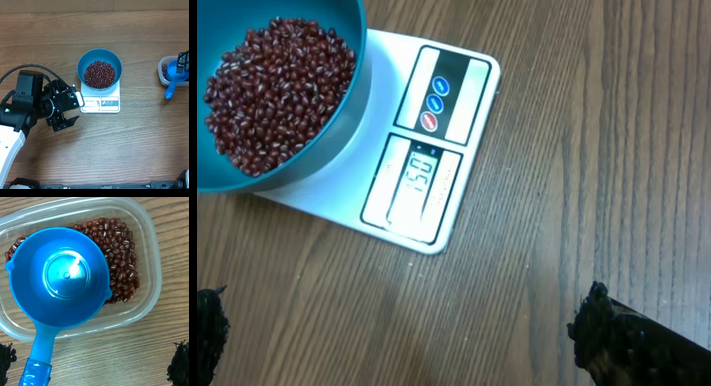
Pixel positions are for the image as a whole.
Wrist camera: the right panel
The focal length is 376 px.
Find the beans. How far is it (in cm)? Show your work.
Pixel: (279, 81)
Endpoints: (216, 148), (333, 31)
Size in pixels = √((333 − 216)² + (148 − 31)²) = 165 px
True size ≈ 11.9 cm
Distance = focal length × true size ÷ size in pixels = 376 × 11.9 ÷ 165 = 27.1 cm
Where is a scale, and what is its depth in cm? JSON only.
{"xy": [383, 65], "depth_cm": 28.5}
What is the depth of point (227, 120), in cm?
26.8
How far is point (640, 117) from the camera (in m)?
0.259
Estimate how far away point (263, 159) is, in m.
0.256
